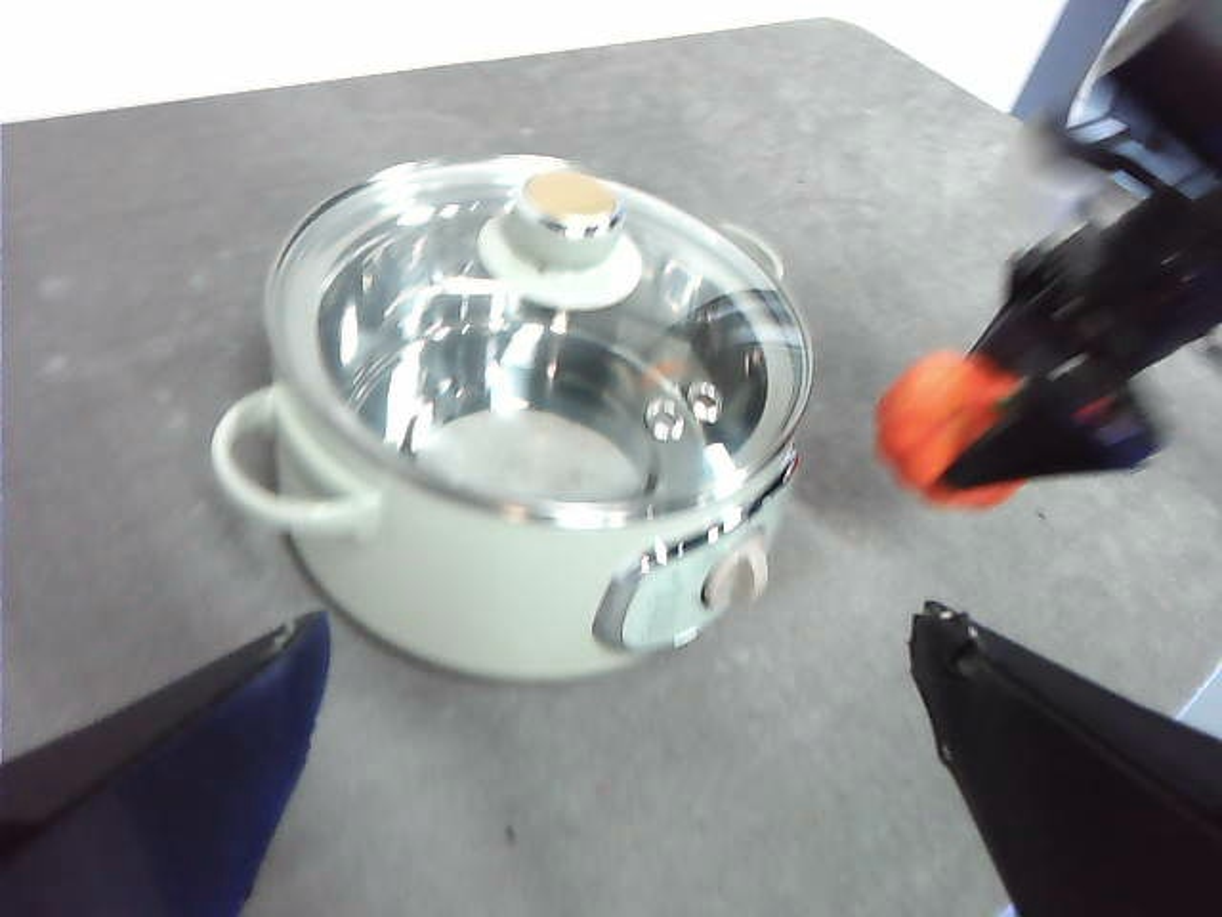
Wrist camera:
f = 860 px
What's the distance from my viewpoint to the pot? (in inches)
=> Approximately 12.7 in.
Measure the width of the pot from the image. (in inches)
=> Approximately 8.8 in.
